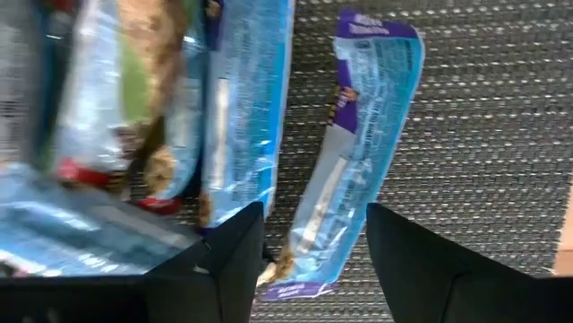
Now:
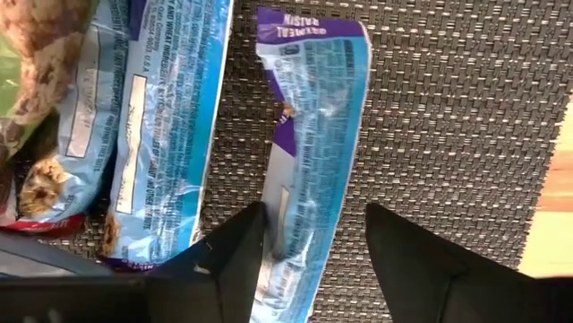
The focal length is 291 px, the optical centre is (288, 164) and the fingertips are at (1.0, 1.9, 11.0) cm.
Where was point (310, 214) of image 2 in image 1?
[363, 179]
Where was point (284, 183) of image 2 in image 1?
[343, 154]
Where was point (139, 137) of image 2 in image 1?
[225, 127]
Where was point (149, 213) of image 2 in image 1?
[236, 187]
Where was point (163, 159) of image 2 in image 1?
[246, 142]
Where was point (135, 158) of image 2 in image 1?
[223, 144]
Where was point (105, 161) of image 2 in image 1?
[197, 149]
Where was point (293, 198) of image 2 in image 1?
[350, 166]
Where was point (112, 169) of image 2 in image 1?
[202, 156]
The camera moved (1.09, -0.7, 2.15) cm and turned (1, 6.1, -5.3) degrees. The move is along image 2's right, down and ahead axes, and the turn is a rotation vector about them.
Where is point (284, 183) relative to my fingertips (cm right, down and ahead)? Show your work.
Same point in image 1: (343, 154)
Lens distortion: small
With the camera's turn undone = (343, 154) rotated by (-1, -6.1, 5.3) degrees = (312, 163)
Shift in x = 312 - 284 = 28 px
Pixels from centre = 312 - 288 = 24 px
Depth = (focal length * move right - pixels from centre * move ahead) / shift = (291 * 1.09 - 24 * 2.15) / 28 = (317.19 - 51.6) / 28 = 265.59 / 28 = 9.5 cm
Right of the camera = (x - centre x) * depth / focal length = (284 - 288) * 9.5 / 291 = -0.1 cm
Down from the camera = (y - centre y) * depth / focal length = (183 - 164) * 9.5 / 291 = 0.6 cm
From the fingertips = (right, down, depth) - fingertips = (-0.1, 0.6, 9.5) - (1.0, 1.9, 11.0) = (-1.1, -1.3, -1.5) cm
Between the fingers? maybe
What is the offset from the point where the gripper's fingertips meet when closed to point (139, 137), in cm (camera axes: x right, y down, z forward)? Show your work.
Same point in image 1: (225, 127)
Lens distortion: small
With the camera's turn undone = (225, 127) rotated by (-1, -6.1, 5.3) degrees = (196, 124)
Shift in x = 196 - 139 = 57 px
Pixels from centre = 196 - 288 = -92 px
Depth = (focal length * move right - pixels from centre * move ahead) / shift = (291 * 1.09 - (-92) * 2.15) / 57 = (317.19 - (-197.8)) / 57 = 514.99 / 57 = 9.0 cm
Right of the camera = (x - centre x) * depth / focal length = (139 - 288) * 9.0 / 291 = -4.6 cm
Down from the camera = (y - centre y) * depth / focal length = (137 - 164) * 9.0 / 291 = -0.8 cm
From the fingertips = (right, down, depth) - fingertips = (-4.6, -0.8, 9.0) - (1.0, 1.9, 11.0) = (-5.6, -2.7, -2.0) cm
Between the fingers? no
